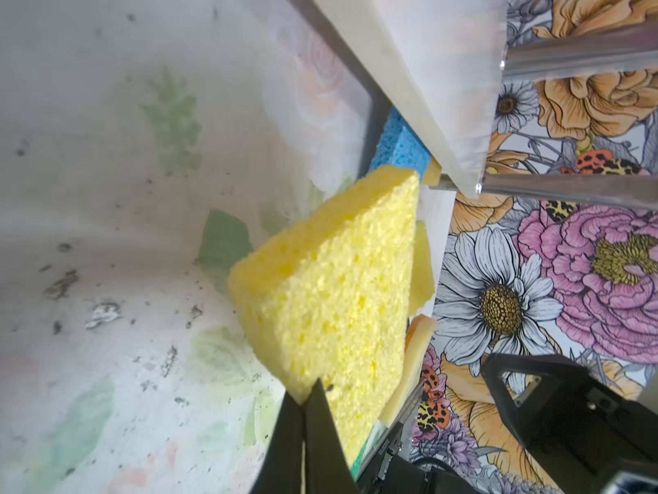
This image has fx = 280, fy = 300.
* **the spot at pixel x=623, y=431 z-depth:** 0.186 meters
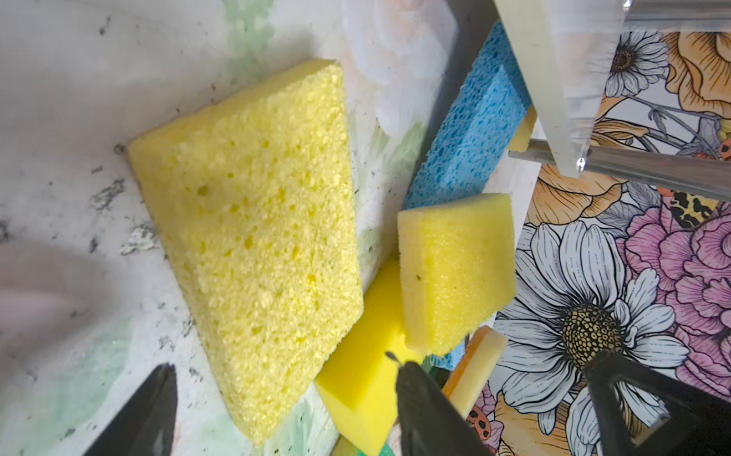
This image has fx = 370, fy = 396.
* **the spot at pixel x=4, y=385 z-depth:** 0.078 meters
